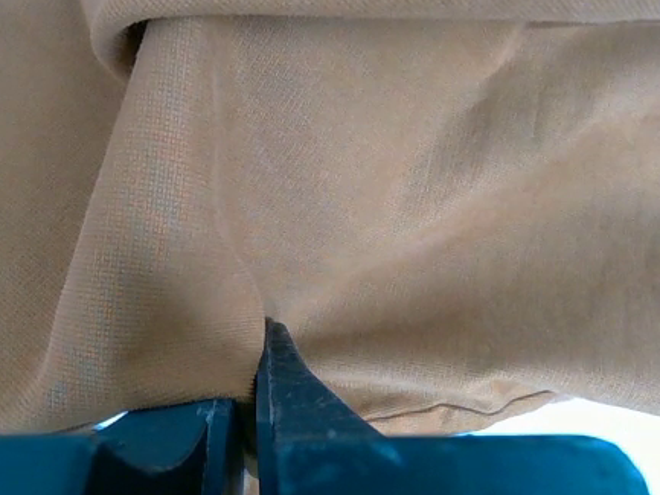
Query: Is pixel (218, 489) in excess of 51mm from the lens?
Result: yes
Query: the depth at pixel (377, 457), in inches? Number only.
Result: 1.3
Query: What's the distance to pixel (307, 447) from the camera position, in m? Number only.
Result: 0.034
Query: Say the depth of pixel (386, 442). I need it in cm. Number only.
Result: 3.4
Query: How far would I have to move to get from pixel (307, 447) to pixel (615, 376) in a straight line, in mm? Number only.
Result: 241
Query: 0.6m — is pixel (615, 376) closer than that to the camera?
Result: yes
